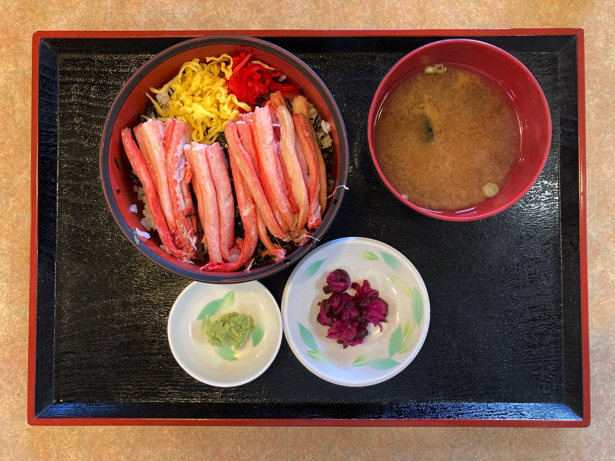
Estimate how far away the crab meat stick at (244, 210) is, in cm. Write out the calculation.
Edges: (231, 155), (202, 269)
Physical size ≈ 7.6 cm
Size in pixels = √((231 - 202)² + (269 - 155)²) = 118 px
Focal length ≈ 480 px
Distance = focal length · physical size / size in pixels = 480 · 7.6 / 118 = 30.9 cm
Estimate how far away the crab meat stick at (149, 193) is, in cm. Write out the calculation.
Edges: (121, 130), (178, 257)
Physical size ≈ 8.9 cm
Size in pixels = √((178 - 121)² + (257 - 130)²) = 139 px
Distance = focal length · physical size / size in pixels = 480 · 8.9 / 139 = 30.7 cm
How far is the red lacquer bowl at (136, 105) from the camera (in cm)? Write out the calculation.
Edges: (99, 158), (349, 158)
Physical size ≈ 15.7 cm
Size in pixels = 349 - 99 = 250 px
Distance = focal length · physical size / size in pixels = 480 · 15.7 / 250 = 30.1 cm
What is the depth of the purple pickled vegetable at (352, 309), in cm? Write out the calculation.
Edges: (345, 270), (345, 348)
Physical size ≈ 5.5 cm
Size in pixels = 348 - 270 = 78 px
Distance = focal length · physical size / size in pixels = 480 · 5.5 / 78 = 33.8 cm
